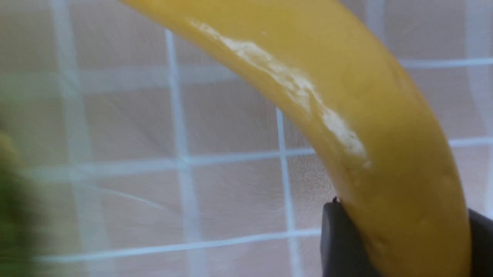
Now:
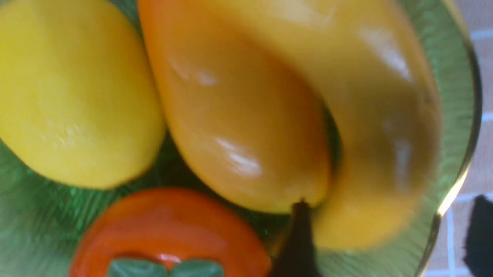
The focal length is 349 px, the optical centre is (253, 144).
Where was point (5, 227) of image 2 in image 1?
out of view
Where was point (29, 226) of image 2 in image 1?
out of view
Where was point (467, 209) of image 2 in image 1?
out of view
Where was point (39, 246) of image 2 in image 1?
out of view
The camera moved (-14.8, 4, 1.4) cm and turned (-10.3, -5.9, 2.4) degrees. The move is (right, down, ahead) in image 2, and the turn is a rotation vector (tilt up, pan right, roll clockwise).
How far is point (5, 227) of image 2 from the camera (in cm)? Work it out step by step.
In image 1: out of view, so can't triangulate
Depth ≈ 18.6 cm
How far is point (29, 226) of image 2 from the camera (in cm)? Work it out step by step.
In image 1: out of view, so can't triangulate
Depth ≈ 19.1 cm
